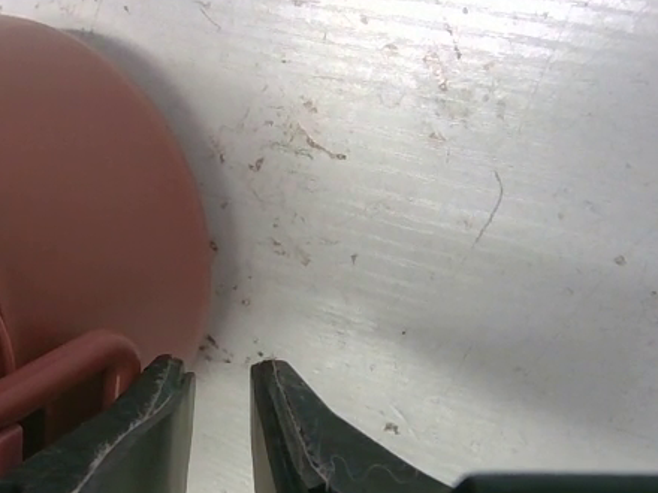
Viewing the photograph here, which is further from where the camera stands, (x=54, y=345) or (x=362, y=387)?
(x=362, y=387)

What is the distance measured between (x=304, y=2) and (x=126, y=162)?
64 millimetres

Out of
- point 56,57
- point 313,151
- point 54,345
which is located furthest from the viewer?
point 313,151

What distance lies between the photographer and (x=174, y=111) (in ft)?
0.637

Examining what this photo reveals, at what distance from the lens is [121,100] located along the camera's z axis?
0.535 ft

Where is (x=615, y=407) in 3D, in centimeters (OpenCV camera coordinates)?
(7.0, 4.0, 17.0)

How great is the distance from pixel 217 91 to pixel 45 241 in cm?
8.6

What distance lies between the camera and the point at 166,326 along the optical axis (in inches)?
6.22

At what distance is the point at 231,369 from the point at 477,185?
0.096 m

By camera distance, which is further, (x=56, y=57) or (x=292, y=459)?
(x=56, y=57)

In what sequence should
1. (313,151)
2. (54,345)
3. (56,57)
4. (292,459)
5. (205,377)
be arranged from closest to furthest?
(292,459), (54,345), (56,57), (313,151), (205,377)

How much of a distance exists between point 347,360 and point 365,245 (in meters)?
0.035

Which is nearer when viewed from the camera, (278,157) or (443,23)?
(443,23)

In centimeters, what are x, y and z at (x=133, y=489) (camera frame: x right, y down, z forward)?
(-2.4, 3.0, 7.7)

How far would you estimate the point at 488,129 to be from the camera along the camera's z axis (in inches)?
6.53

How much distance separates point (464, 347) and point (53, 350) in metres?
0.109

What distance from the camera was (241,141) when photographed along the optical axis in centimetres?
18.9

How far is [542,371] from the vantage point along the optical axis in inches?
6.85

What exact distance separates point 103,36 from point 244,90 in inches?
2.03

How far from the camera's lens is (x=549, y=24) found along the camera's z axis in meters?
0.157

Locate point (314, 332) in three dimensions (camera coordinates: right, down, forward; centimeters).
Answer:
(-0.5, 2.6, 19.4)

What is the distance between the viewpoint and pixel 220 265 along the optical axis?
201 millimetres

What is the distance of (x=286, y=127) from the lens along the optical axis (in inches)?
7.22
